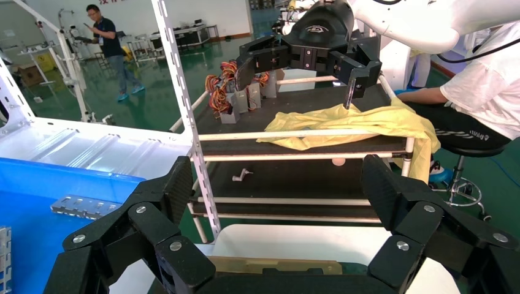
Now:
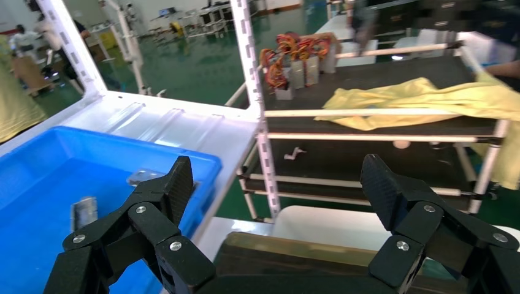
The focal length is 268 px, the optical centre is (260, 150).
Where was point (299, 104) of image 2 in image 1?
[242, 127]
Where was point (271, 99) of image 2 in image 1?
[217, 123]
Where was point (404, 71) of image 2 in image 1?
[335, 97]
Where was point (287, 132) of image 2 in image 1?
[231, 154]
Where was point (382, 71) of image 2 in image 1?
[317, 96]
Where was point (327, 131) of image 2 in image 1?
[268, 152]
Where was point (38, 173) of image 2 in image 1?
out of view
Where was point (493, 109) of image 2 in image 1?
[401, 128]
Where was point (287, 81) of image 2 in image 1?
[231, 106]
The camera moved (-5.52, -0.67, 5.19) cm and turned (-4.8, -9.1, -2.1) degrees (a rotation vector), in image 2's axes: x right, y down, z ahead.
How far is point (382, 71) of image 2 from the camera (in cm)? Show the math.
Same point in image 1: (317, 96)
Lens distortion: small
Corrected for the turn = (317, 96) rotated by (4.8, 9.1, 2.1) degrees = (368, 72)
Disparity in x = 368 − 382 = -14 px
Pixels from centre = 368 − 260 = 108 px
Depth = (focal length × move right − pixels from centre × move ahead) / disparity = (268 × (-5.52) − 108 × 5.19) / (-14) = (-1479.36 − 560.52) / (-14) = -2039.88 / (-14) = 145.7 cm
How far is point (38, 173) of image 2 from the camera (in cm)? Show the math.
Same point in image 1: out of view, so can't triangulate
Depth ≈ 48.5 cm
